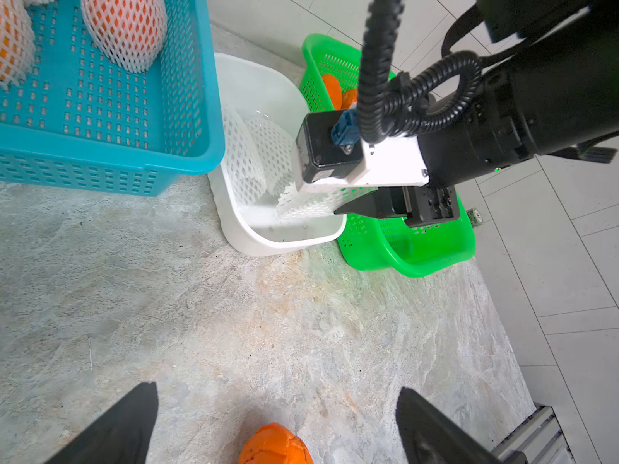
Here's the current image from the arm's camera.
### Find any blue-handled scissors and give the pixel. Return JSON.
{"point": null}

### Camera-to-point x=339, y=442 range in centimetres? Return JSON.
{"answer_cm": 28.8}

### Give a pixel on any fruit, and its distance along the optical axis in centimetres. Return JSON.
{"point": [275, 444], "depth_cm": 20.2}

